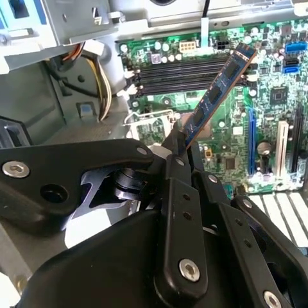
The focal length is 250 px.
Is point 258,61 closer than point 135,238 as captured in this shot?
No

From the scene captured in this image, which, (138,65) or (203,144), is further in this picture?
(203,144)

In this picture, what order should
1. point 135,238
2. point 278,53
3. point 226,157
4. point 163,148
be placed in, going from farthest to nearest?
1. point 226,157
2. point 278,53
3. point 163,148
4. point 135,238

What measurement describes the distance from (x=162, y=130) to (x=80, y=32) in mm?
177

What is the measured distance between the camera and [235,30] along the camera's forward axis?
0.29 m

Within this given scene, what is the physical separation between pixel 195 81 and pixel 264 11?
0.11 m

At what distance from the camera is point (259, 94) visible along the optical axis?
12.58 inches

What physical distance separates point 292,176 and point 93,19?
339 millimetres

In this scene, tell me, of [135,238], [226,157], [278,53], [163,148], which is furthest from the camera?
[226,157]

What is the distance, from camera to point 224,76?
14.0cm

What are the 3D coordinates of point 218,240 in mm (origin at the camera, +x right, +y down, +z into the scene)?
(22, 30, 86)

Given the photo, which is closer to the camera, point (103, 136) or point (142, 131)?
point (103, 136)

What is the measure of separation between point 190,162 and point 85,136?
7.95 inches

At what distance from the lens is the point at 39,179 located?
7.3cm

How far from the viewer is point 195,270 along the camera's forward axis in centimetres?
6.4

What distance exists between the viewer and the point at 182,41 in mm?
300

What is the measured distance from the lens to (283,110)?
32.4 centimetres

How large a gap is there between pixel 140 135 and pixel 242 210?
0.28m

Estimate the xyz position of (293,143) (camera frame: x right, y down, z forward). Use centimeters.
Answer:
(19.4, -1.4, 33.9)

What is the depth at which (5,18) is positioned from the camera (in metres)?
0.17

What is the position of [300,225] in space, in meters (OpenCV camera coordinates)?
(0.198, 0.097, 0.327)

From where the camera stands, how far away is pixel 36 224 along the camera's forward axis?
67 mm
